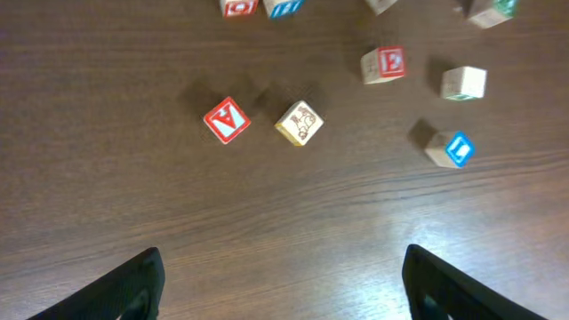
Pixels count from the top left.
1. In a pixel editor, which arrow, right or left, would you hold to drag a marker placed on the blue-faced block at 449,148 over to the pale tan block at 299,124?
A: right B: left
B
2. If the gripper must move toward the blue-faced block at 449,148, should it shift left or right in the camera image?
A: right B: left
A
